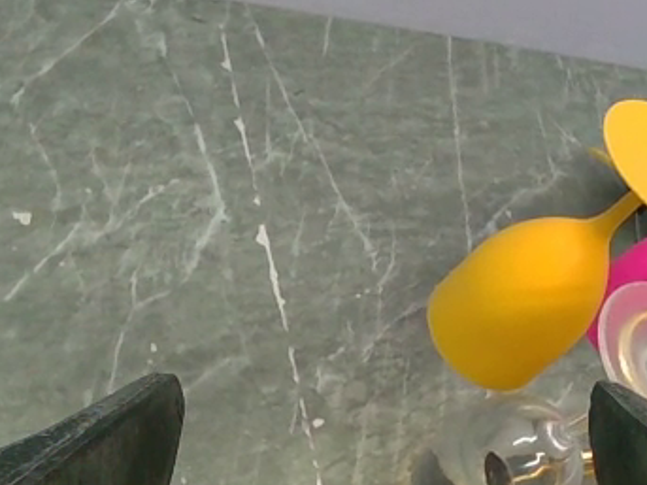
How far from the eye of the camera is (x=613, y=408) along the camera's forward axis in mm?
129

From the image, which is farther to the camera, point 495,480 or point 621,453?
point 495,480

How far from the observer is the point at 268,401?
1.749 feet

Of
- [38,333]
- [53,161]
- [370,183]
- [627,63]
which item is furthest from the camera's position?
[627,63]

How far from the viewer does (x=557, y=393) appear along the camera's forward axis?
0.622 metres

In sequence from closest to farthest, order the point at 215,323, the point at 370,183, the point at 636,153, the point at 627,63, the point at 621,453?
the point at 621,453 → the point at 636,153 → the point at 215,323 → the point at 370,183 → the point at 627,63

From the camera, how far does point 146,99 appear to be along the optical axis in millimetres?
658

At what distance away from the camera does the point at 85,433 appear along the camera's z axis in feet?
0.363

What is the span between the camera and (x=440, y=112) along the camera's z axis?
0.783 meters

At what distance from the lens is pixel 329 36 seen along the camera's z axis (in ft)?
2.593

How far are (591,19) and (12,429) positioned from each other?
2.510 ft

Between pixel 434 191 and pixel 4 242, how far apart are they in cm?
37.6

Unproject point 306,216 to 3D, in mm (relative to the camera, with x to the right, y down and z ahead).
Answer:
(-13, -22, 642)

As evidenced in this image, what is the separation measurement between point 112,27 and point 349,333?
0.350 m

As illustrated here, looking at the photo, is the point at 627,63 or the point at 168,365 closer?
the point at 168,365

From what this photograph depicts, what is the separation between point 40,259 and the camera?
0.541 meters

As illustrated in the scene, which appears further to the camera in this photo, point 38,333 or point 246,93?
point 246,93

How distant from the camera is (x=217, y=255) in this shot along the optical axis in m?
0.590

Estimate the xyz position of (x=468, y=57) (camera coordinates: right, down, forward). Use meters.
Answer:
(0.168, -0.211, 0.855)

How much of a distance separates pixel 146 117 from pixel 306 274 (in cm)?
19.1

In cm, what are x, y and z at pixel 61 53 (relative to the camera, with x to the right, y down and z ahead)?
(-21.8, -15.7, 65.4)

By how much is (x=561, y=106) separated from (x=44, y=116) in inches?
22.28

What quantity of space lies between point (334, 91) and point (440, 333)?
1.245 feet
